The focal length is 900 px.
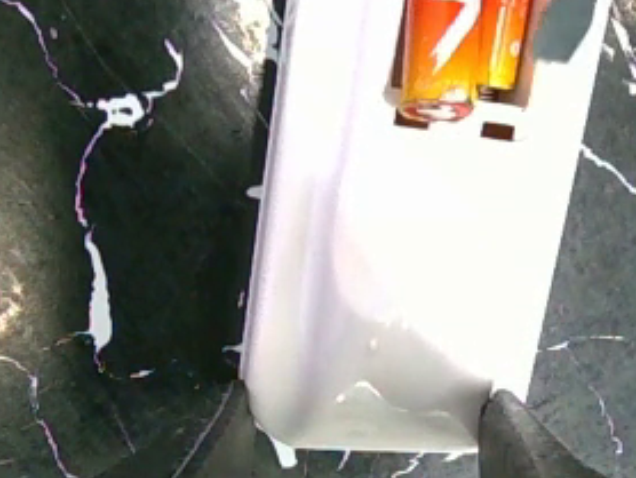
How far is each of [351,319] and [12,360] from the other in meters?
0.056

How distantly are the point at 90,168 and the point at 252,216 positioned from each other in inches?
1.05

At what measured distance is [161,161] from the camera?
5.70 inches

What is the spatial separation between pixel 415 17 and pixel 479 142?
0.021 metres

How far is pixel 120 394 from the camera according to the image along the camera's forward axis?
151mm

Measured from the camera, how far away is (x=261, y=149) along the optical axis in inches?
5.80

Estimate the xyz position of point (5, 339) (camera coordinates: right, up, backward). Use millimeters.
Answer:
(-50, -16, -146)

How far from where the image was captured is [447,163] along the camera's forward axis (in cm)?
13.5

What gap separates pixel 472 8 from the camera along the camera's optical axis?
0.127 meters

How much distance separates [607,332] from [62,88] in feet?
0.348

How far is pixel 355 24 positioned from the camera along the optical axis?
13.0cm

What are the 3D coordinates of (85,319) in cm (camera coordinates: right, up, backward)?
(-3.8, -1.3, -14.8)

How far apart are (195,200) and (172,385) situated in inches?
1.27

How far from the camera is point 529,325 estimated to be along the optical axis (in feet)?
0.475

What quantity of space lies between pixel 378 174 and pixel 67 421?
0.067 m

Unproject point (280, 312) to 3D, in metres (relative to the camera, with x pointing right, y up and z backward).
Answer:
(-0.006, -0.012, -0.140)

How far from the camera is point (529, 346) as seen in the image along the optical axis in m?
0.146

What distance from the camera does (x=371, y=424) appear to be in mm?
144
